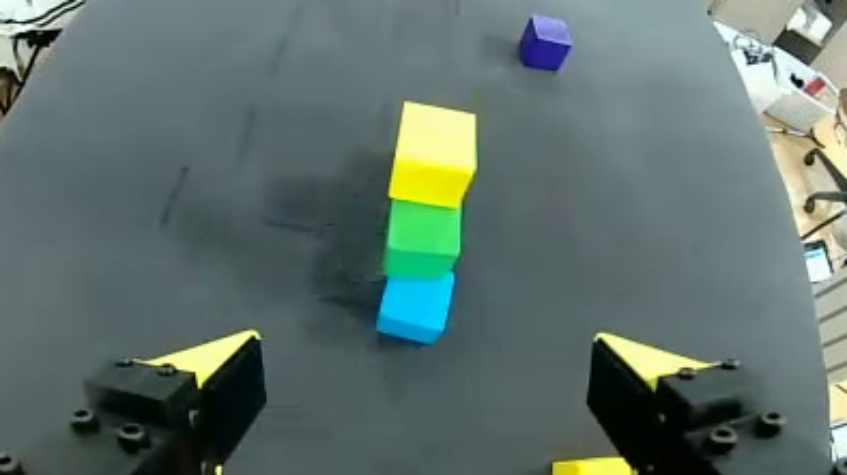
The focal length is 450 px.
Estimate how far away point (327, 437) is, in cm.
18.6
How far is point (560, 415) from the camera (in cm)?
20.9
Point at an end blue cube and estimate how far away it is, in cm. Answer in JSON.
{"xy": [415, 306], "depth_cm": 20.0}
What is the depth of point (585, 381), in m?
0.220
